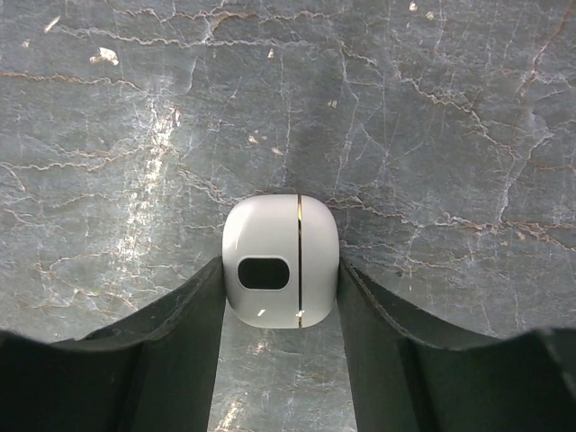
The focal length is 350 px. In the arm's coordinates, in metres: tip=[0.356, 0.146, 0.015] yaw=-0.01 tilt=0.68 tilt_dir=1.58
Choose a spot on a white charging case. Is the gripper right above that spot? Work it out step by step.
White charging case: pixel (281, 254)
Going straight down, the gripper lands at: (281, 265)
Gap right in the image ~ 0.000 m
Gap up in the image ~ 0.010 m
Image right, in the arm's axes = (cos(yaw), sin(yaw)) = (cos(-0.01), sin(-0.01)) = (1.000, -0.010)
Image up, in the arm's axes = (-sin(yaw), cos(yaw)) = (0.010, 1.000)
Move = gap right * image right + gap up * image up = 0.000 * (1.000, -0.010) + 0.010 * (0.010, 1.000) = (0.000, 0.010) m
New position = tip + move = (0.356, 0.146) + (0.000, 0.010) = (0.356, 0.156) m
Distance to move = sqrt(0.000**2 + 0.010**2) = 0.010 m
Lined up (within 0.02 m)? 0.010 < 0.02, so yes
